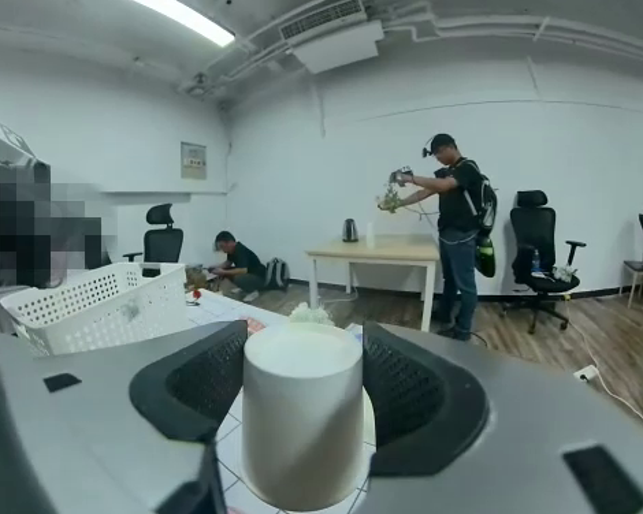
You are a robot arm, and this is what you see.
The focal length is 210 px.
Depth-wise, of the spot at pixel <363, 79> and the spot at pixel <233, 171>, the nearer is the spot at pixel <363, 79>.
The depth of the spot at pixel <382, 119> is 2.04 m.
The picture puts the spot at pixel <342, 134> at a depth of 2.27 m.
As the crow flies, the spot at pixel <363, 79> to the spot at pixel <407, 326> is 2.80 m.
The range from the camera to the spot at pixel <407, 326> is 1.86 m.
